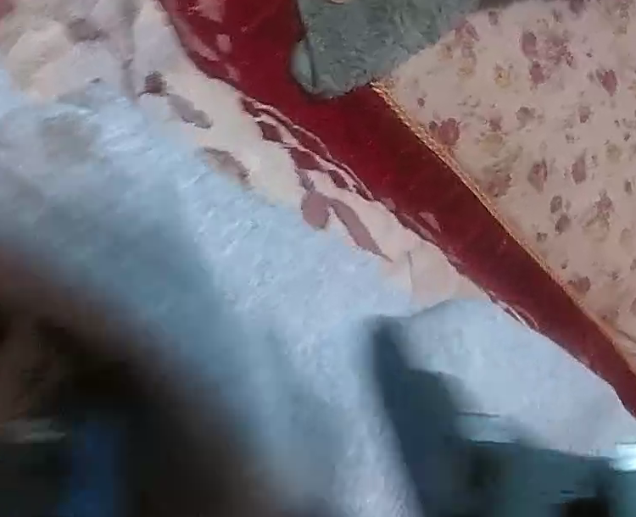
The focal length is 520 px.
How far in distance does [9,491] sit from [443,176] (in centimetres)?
45.3

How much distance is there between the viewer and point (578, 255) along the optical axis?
0.539 meters

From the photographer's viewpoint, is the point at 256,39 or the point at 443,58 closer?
the point at 256,39

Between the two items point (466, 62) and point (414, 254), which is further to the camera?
point (466, 62)

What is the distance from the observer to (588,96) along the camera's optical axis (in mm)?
488

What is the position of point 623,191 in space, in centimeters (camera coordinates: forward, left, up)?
(52.9, -35.9, 6.5)

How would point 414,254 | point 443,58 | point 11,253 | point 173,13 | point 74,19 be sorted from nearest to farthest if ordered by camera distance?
point 11,253 → point 74,19 → point 173,13 → point 414,254 → point 443,58

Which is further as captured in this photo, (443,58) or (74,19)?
(443,58)

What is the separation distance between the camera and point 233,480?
9.0cm

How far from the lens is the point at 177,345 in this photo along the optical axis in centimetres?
9.1

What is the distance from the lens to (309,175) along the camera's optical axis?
1.169 ft

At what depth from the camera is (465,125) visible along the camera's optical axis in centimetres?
46.5

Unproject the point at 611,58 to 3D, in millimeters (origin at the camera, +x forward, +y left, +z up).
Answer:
(478, -332, 205)

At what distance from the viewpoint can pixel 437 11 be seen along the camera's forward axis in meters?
0.398

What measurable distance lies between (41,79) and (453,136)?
36.3 centimetres

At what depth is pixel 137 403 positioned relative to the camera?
0.309ft

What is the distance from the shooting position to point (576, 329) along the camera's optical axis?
0.556m

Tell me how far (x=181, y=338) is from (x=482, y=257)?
442mm

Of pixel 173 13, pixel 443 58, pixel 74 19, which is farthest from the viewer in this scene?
pixel 443 58

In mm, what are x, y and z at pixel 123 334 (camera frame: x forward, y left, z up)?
(90, 35, -15)

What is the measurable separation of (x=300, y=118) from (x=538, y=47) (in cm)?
26.8

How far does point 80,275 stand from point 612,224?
594 millimetres
